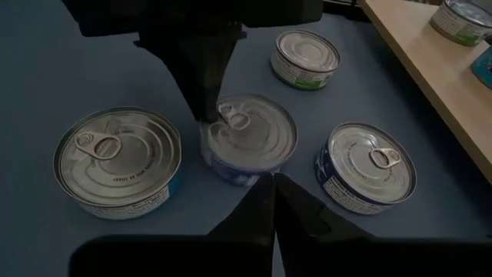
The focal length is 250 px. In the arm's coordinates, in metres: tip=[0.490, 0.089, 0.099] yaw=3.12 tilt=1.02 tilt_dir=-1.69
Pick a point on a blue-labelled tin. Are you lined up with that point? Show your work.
Blue-labelled tin: at (250, 135)
Going straight down, the gripper lands at: (239, 245)
Error right in the image ≈ 0.003 m
Error up in the image ≈ 0.085 m
Image right, in the arm's axes = (cos(yaw), sin(yaw)) = (cos(3.12), sin(3.12)) = (-1.000, 0.022)
Image up, in the arm's axes = (-sin(yaw), cos(yaw)) = (-0.022, -1.000)
Move = error right × image right + error up × image up = 0.003 × (-1.000, 0.022) + 0.085 × (-0.022, -1.000) = (-0.005, -0.085) m
Goal = tip + move = (0.490, 0.089) + (-0.005, -0.085) = (0.485, 0.004) m
Length of the move = √((-0.005)² + (-0.085)²) = 0.085 m
Lined up (within 0.02 m)? 0.085 ≥ 0.02, so no
